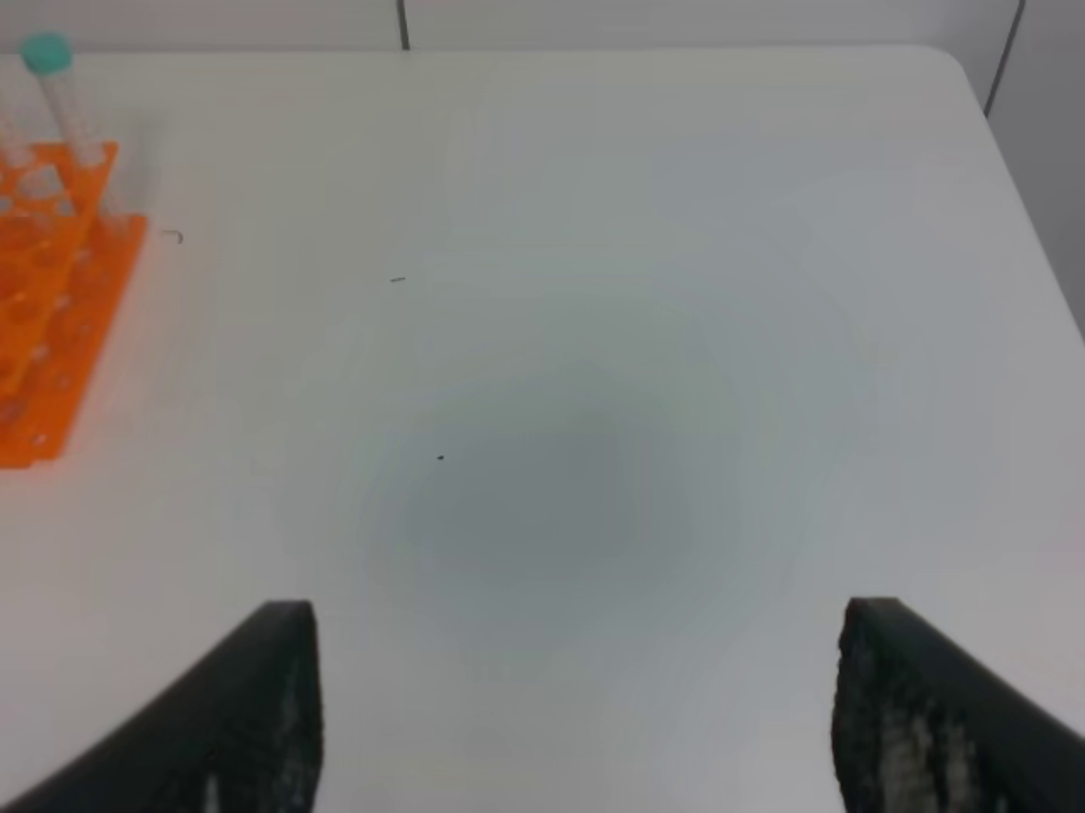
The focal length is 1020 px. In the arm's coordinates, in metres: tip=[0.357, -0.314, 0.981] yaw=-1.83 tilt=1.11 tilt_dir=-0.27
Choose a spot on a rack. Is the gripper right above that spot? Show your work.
Rack: at (51, 305)
Going straight down, the gripper lands: below the picture
Offset right in the picture ≈ -0.211 m
Offset up in the picture ≈ 0.273 m
Picture right, in the arm's axes = (cos(yaw), sin(yaw)) = (cos(-1.83), sin(-1.83)) = (-0.256, -0.967)
Picture up, in the arm's axes = (-sin(yaw), cos(yaw)) = (0.967, -0.256)
Move = offset right * picture right + offset up * picture up = -0.211 * (-0.256, -0.967) + 0.273 * (0.967, -0.256) = (0.318, 0.134) m
Goal = tip + move = (0.357, -0.314) + (0.318, 0.134) = (0.675, -0.180) m
Length of the move = sqrt(0.318^2 + 0.134^2) = 0.345 m
Lined up (within 0.02 m)? 0.345 >= 0.02, so no
